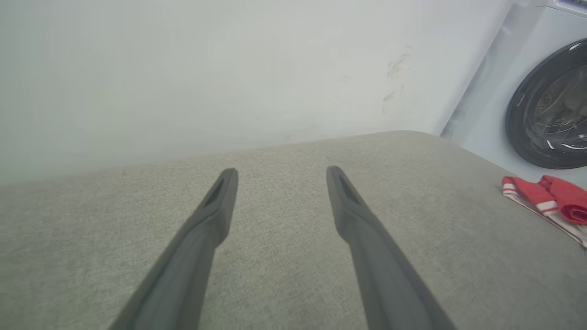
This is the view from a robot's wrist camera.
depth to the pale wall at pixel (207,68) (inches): 16
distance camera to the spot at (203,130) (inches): 18
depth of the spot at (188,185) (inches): 9
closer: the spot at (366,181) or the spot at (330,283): spot at (330,283)
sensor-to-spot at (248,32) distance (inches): 16
